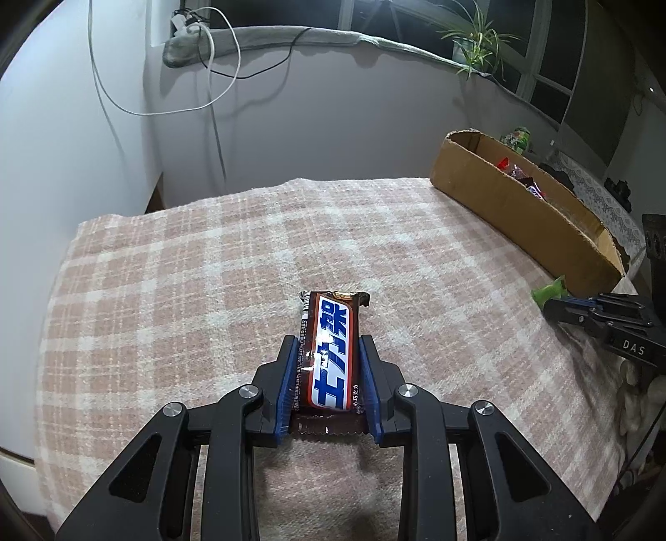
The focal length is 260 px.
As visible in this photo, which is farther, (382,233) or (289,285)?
(382,233)

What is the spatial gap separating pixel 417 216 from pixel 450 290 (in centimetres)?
8.4

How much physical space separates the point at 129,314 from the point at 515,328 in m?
0.266

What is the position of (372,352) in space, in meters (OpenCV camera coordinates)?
(0.018, 0.031, 0.103)

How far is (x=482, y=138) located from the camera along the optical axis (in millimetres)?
301

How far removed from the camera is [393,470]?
91 millimetres

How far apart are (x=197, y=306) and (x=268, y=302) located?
43 millimetres

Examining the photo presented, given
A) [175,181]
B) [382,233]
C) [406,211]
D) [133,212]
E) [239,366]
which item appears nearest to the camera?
[239,366]

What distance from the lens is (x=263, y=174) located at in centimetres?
60.5

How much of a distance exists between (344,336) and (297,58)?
58.0cm

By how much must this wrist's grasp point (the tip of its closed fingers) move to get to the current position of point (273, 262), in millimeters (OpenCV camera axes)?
(-36, -44, 34)

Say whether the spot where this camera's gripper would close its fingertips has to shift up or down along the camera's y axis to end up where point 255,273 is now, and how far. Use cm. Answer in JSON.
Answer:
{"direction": "up", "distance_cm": 3.7}

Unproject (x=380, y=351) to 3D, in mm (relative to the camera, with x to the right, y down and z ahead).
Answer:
(28, 40, 133)

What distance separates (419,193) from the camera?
0.821 ft

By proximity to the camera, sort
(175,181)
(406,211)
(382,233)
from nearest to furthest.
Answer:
1. (382,233)
2. (406,211)
3. (175,181)

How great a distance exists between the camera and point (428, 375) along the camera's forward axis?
4.95 inches

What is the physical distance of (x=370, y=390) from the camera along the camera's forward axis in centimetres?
8.2

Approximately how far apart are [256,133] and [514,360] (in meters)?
0.621

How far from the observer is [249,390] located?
0.076 m

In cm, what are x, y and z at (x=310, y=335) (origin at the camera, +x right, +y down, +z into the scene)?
(-0.8, 2.6, 11.4)

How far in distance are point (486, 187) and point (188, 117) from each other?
57.7 centimetres

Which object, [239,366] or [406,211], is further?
[406,211]

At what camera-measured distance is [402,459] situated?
0.312 ft

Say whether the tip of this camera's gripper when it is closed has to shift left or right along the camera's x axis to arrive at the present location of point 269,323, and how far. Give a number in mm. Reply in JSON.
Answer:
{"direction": "left", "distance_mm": 32}

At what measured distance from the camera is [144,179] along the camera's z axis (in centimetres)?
37.9

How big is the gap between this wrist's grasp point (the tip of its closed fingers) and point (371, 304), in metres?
0.039

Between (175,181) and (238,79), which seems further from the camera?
(175,181)
